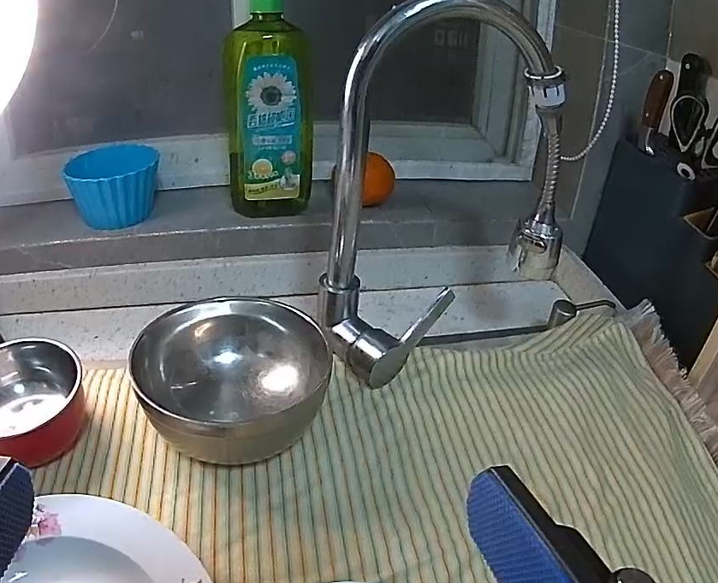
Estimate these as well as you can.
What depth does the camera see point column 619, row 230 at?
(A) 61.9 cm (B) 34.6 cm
(A)
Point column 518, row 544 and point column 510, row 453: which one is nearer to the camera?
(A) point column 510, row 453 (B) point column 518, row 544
(B)
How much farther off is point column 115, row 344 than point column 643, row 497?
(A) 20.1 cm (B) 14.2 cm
(B)
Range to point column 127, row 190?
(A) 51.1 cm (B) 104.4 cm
(A)
